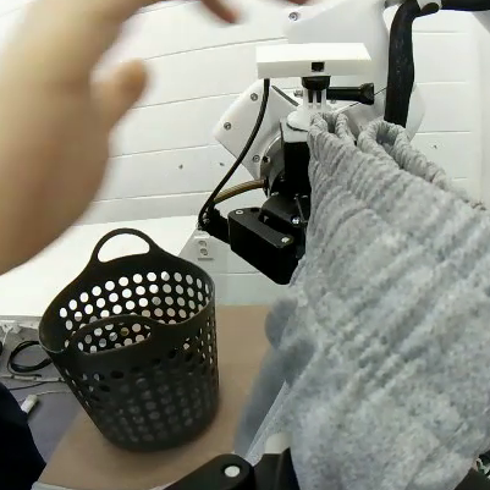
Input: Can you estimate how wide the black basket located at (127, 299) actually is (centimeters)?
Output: Roughly 27.8 centimeters
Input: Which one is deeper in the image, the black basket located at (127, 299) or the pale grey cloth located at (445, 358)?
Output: The black basket
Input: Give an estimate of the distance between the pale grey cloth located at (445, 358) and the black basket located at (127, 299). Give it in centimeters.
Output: Roughly 63.7 centimeters
